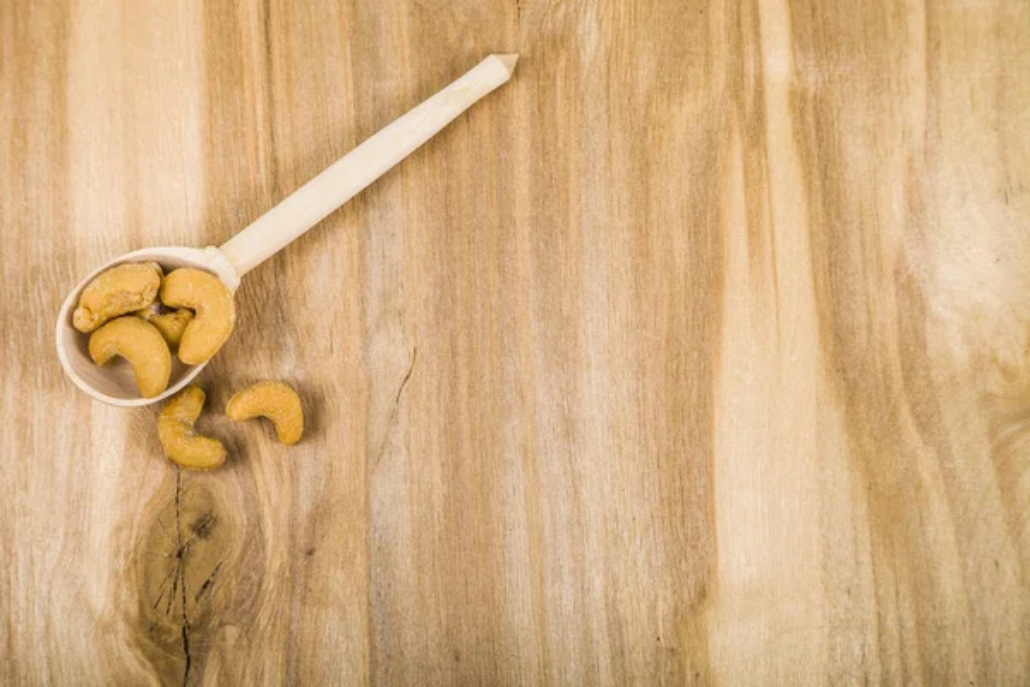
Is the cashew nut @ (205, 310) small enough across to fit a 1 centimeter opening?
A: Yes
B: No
B
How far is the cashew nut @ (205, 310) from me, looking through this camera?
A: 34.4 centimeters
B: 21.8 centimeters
A
